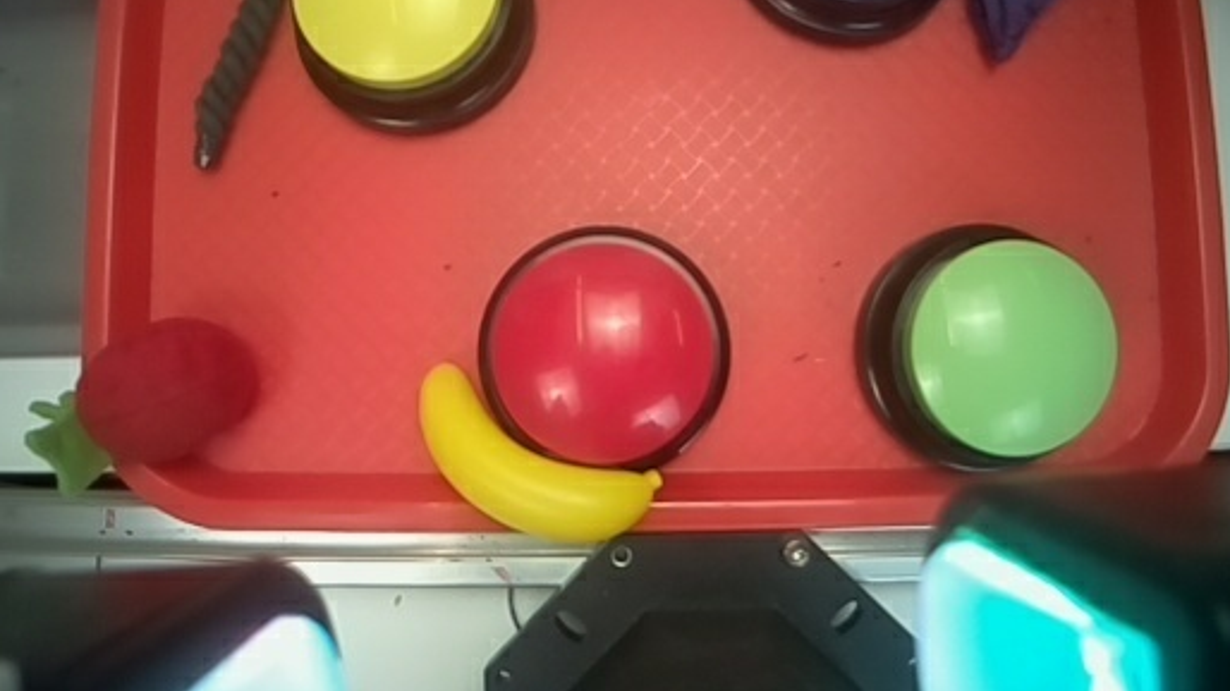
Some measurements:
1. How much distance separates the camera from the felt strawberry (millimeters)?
roughly 241 millimeters
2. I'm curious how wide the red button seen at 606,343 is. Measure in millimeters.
roughly 78 millimeters
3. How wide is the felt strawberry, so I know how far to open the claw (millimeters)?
roughly 43 millimeters
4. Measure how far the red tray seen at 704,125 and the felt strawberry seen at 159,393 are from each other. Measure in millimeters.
roughly 203 millimeters
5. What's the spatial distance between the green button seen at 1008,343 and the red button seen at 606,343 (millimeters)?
roughly 128 millimeters
